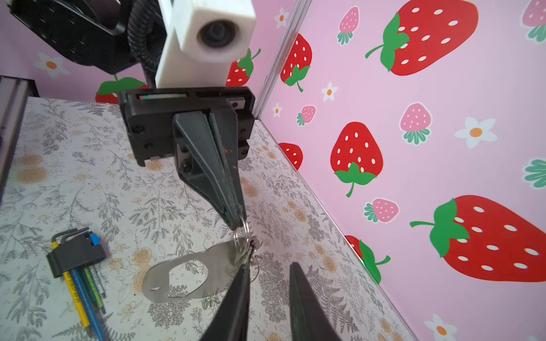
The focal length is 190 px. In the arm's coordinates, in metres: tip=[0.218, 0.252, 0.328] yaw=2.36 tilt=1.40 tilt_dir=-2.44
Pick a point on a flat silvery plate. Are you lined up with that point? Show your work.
Flat silvery plate: at (189, 271)
Where the gripper would land if lowered straight down: below the image
Gap right in the image ≈ -0.012 m
Gap up in the image ≈ 0.132 m
Image right, in the arm's axes = (cos(yaw), sin(yaw)) = (cos(2.36), sin(2.36)) = (-0.710, 0.704)
Image up, in the arm's axes = (-sin(yaw), cos(yaw)) = (-0.704, -0.710)
Move = gap right × image right + gap up × image up = -0.012 × (-0.710, 0.704) + 0.132 × (-0.704, -0.710) = (-0.084, -0.102) m
Goal = tip + move = (0.218, 0.252) + (-0.084, -0.102) = (0.134, 0.150) m
Length of the move = √((-0.084)² + (-0.102)²) = 0.132 m
Lined up (within 0.02 m)? 0.132 ≥ 0.02, so no
